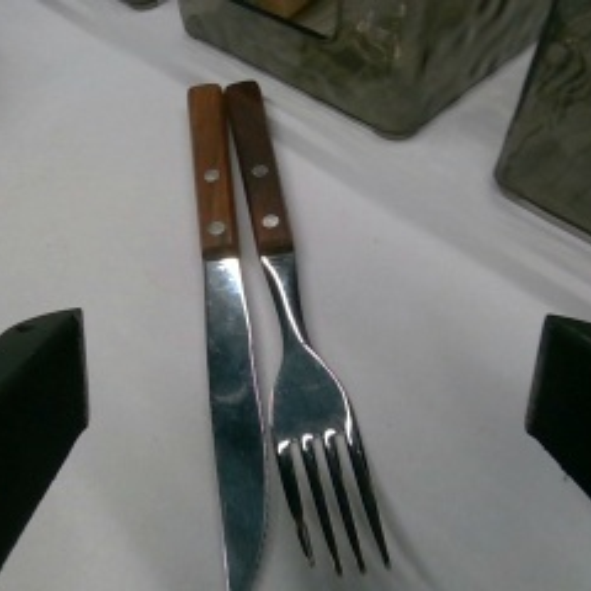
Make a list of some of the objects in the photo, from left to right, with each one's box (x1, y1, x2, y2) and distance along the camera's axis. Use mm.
- gray transparent plastic bin: [180, 0, 549, 138], 195 mm
- knife with wooden handle: [187, 84, 266, 591], 154 mm
- fork with wooden handle: [227, 81, 389, 574], 152 mm

